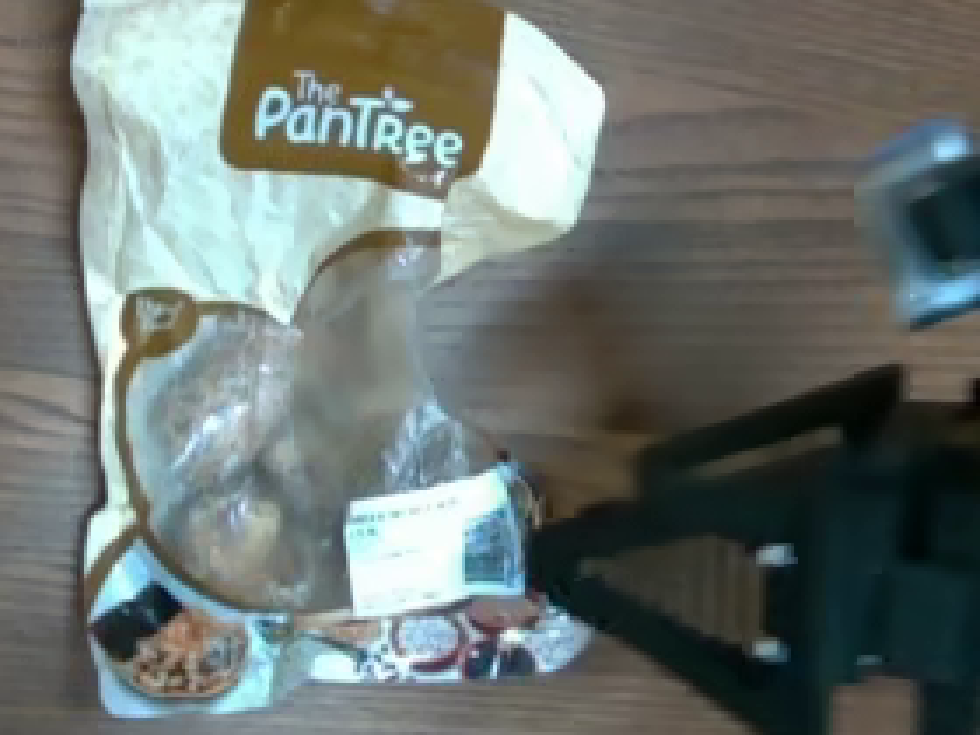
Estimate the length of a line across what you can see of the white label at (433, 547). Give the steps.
Physical span ≈ 3.1 cm
Opposite edges: (425, 493), (443, 603)
Span in the image = sqrt((443 - 425)^2 + (603 - 493)^2) = 111 px
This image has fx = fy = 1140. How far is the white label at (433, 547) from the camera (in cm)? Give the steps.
Distance = focal length * physical span / span in the image = 1140 * 3.1 / 111 = 31.8 cm
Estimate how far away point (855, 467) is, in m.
0.240
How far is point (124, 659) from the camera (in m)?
0.318
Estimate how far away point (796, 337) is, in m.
0.398
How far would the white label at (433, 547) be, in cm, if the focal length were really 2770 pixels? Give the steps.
Distance = focal length * physical span / span in the image = 2770 * 3.1 / 111 = 77.4 cm
